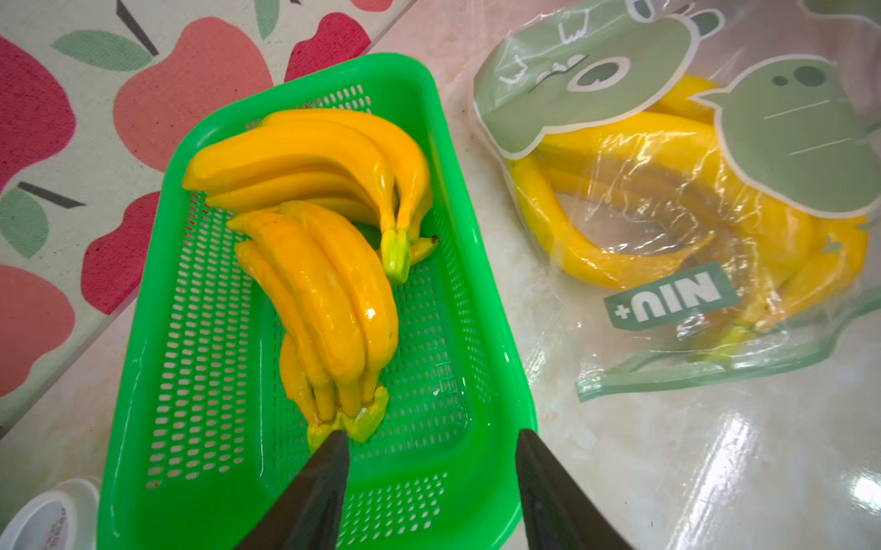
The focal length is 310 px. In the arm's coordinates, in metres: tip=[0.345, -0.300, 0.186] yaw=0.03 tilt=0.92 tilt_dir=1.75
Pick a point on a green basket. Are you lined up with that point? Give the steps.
Green basket: pixel (500, 333)
Where the gripper would land if lowered straight down: (475, 432)
Offset right in the picture ≈ 0.023 m
Offset up in the picture ≈ 0.049 m
Picture right, in the arm's axes = (cos(yaw), sin(yaw)) = (cos(0.03), sin(0.03)) = (1.000, 0.030)
Picture up, in the arm's axes = (-sin(yaw), cos(yaw)) = (-0.030, 1.000)
Move = offset right × picture right + offset up × picture up = 0.023 × (1.000, 0.030) + 0.049 × (-0.030, 1.000) = (0.022, 0.050) m
Goal = tip + move = (0.345, -0.300) + (0.022, 0.050) = (0.367, -0.250) m
Length of the move = √(0.022² + 0.050²) = 0.055 m
Lined up (within 0.02 m)? 0.055 ≥ 0.02, so no
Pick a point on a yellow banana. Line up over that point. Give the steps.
Yellow banana: pixel (596, 266)
Where the gripper would land if lowered straight down: (475, 432)
Offset right in the picture ≈ 0.101 m
Offset up in the picture ≈ 0.108 m
Picture right, in the arm's axes = (cos(yaw), sin(yaw)) = (cos(0.03), sin(0.03)) = (1.000, 0.030)
Picture up, in the arm's axes = (-sin(yaw), cos(yaw)) = (-0.030, 1.000)
Move = offset right × picture right + offset up × picture up = 0.101 × (1.000, 0.030) + 0.108 × (-0.030, 1.000) = (0.098, 0.111) m
Goal = tip + move = (0.345, -0.300) + (0.098, 0.111) = (0.443, -0.189) m
Length of the move = √(0.098² + 0.111²) = 0.148 m
Lined up before the move (within 0.02 m)? 0.148 ≥ 0.02, so no
